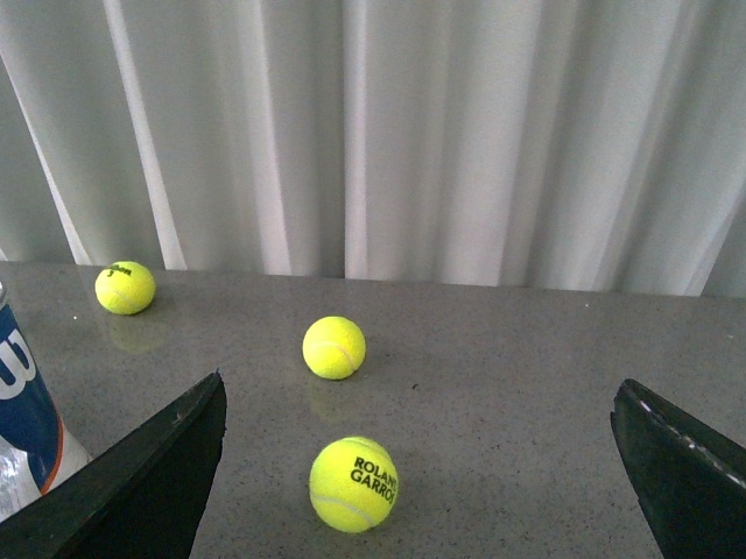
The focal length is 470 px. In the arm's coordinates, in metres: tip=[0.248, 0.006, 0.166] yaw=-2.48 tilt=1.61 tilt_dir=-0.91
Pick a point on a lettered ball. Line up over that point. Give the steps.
Lettered ball: at (353, 482)
Going straight down, the gripper lands: below the image
Gap right in the image ≈ -0.026 m
Gap up in the image ≈ 0.149 m
Image right, in the arm's axes = (cos(yaw), sin(yaw)) = (cos(-2.48), sin(-2.48)) = (-0.789, -0.614)
Image up, in the arm's axes = (-sin(yaw), cos(yaw)) = (0.614, -0.789)
Move = gap right × image right + gap up × image up = -0.026 × (-0.789, -0.614) + 0.149 × (0.614, -0.789) = (0.112, -0.102) m
Target = tip + move = (0.248, 0.006) + (0.112, -0.102) = (0.360, -0.096) m
Length of the move = √(0.112² + (-0.102)²) = 0.151 m
Already lined up (within 0.02 m)? 0.151 ≥ 0.02, so no
